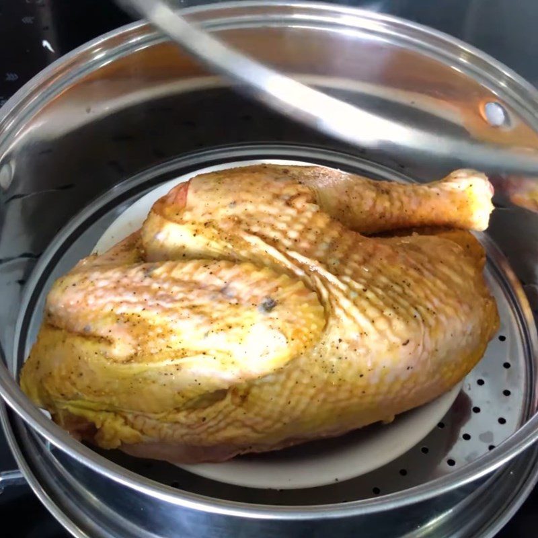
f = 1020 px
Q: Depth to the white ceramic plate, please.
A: 512mm
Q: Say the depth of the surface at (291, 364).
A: 462mm
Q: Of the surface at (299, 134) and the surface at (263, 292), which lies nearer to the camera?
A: the surface at (263, 292)
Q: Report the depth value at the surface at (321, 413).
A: 476mm
